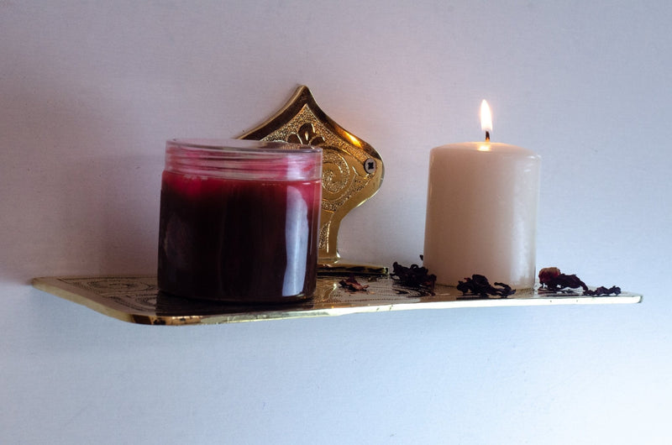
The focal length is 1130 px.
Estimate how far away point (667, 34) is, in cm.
73.8
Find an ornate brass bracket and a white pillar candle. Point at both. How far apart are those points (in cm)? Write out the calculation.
Ornate brass bracket: at (337, 173), depth: about 62.6 cm
White pillar candle: at (482, 212), depth: about 59.1 cm
Difference in the image plane: about 7.9 cm
Depth difference = 62.6 - 59.1 = 3.5 cm
Distance = sqrt(difference in the image plane^2 + depth difference^2) = sqrt(7.9^2 + 3.5^2) = 8.6 cm
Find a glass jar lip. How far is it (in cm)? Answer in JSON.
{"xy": [240, 144], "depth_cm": 54.8}
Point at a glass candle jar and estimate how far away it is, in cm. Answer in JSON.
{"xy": [240, 220], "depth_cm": 51.0}
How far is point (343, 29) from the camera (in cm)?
62.7
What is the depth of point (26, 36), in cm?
54.2
